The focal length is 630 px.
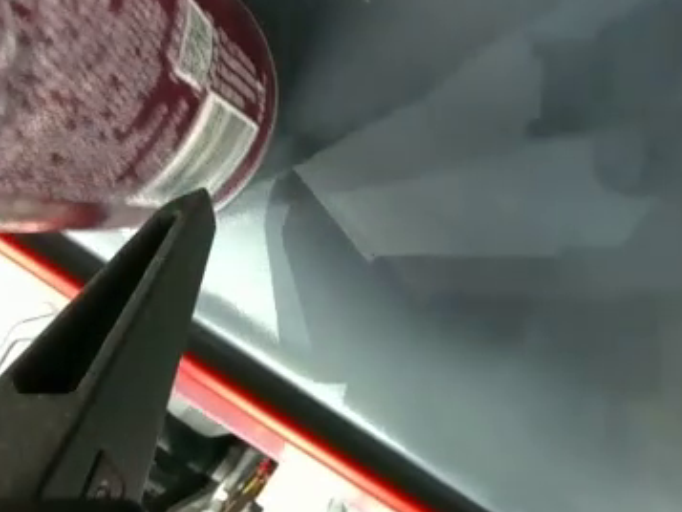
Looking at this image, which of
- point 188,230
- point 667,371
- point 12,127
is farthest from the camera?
point 667,371

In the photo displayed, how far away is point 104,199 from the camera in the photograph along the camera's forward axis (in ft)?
0.356

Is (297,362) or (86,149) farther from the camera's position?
(297,362)

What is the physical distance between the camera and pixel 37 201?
0.310ft

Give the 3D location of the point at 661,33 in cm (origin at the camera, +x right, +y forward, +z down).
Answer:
(8.0, 14.6, -5.6)

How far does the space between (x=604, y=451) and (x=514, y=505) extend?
0.083ft

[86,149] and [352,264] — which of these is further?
[352,264]

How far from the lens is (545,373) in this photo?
14.9cm

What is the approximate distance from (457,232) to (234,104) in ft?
0.199

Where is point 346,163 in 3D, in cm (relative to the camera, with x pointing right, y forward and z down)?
(0.2, 15.3, -2.3)

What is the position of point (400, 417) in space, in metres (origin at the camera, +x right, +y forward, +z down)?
(0.015, 0.153, 0.039)

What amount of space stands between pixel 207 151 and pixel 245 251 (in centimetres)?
3.7

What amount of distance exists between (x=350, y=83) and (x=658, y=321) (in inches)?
3.77

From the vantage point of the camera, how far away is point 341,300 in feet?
0.505

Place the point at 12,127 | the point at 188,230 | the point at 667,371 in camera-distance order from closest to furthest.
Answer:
the point at 12,127
the point at 188,230
the point at 667,371

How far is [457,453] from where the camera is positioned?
151 mm

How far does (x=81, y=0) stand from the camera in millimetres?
74

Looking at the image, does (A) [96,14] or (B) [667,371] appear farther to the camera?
(B) [667,371]

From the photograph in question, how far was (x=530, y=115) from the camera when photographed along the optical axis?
0.490ft

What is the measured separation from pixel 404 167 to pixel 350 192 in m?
0.014

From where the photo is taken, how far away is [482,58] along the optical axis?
5.91 inches

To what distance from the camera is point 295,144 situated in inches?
6.09
